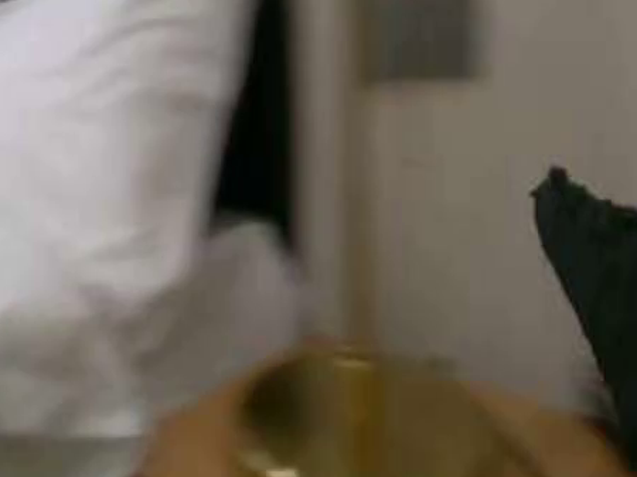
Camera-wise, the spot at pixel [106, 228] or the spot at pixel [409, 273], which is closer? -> Pretty sure it's the spot at pixel [106, 228].
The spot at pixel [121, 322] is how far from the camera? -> Roughly 70.2cm from the viewpoint.
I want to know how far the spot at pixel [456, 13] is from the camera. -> It's 79.8cm away.
